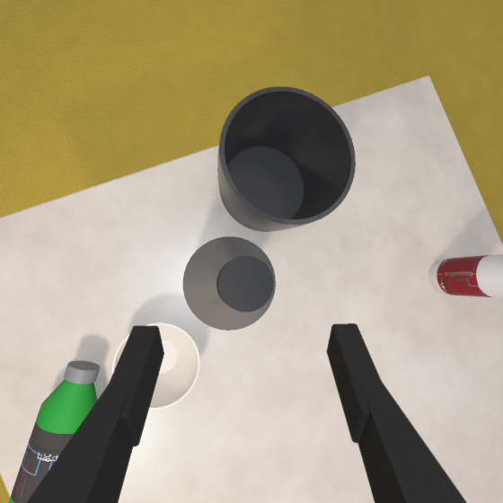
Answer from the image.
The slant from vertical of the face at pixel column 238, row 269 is 90°.
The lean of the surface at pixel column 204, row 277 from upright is 27°.
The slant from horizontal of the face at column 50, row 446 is 1°.
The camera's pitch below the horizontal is 77°.
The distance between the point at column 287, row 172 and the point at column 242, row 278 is 10.6 inches.
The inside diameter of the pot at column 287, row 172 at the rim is 5.0 inches.
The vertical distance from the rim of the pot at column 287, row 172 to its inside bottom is 4.1 inches.
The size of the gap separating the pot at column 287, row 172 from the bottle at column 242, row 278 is 1.3 inches.
